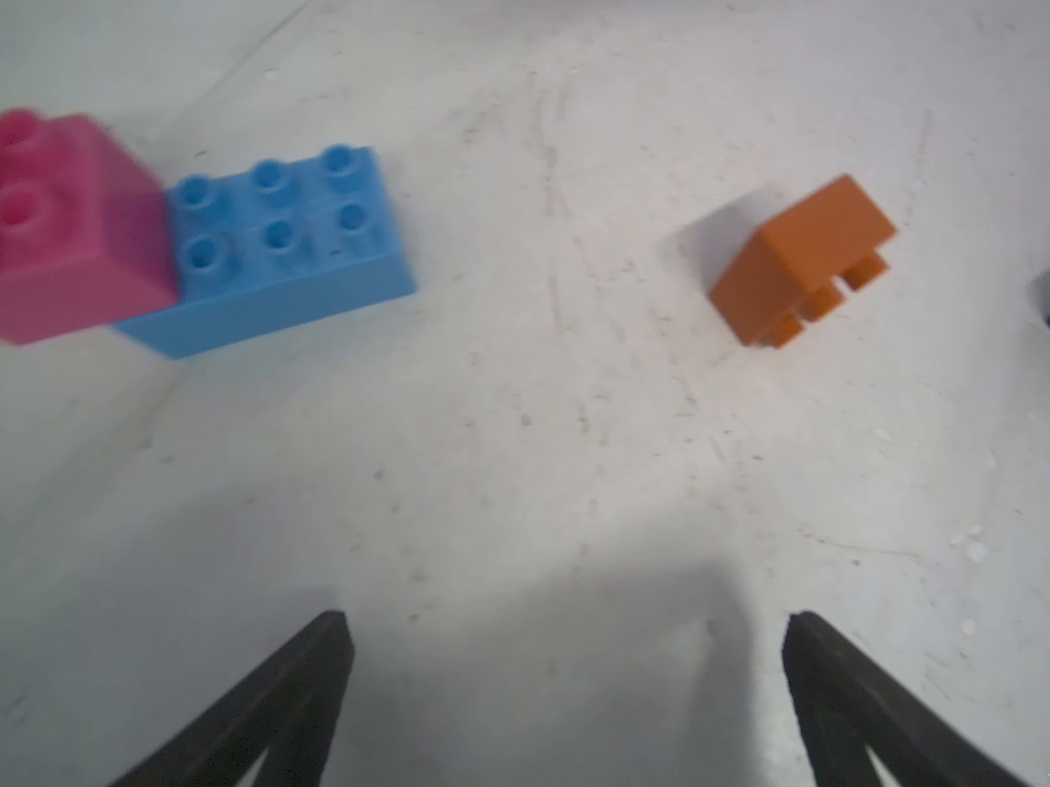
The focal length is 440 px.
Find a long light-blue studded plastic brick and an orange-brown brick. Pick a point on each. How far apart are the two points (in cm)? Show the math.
Long light-blue studded plastic brick: at (289, 252), depth: about 9.9 cm
Orange-brown brick: at (818, 244), depth: about 10.5 cm
Difference across the image: about 12.2 cm
Depth difference = 10.5 - 9.9 = 0.6 cm
Total distance = sqrt(difference across the image^2 + depth difference^2) = sqrt(12.2^2 + 0.6^2) = 12.2 cm
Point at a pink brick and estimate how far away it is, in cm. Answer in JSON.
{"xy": [74, 217], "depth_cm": 7.9}
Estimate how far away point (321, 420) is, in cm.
11.2
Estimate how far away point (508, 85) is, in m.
0.150
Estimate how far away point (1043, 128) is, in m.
0.171
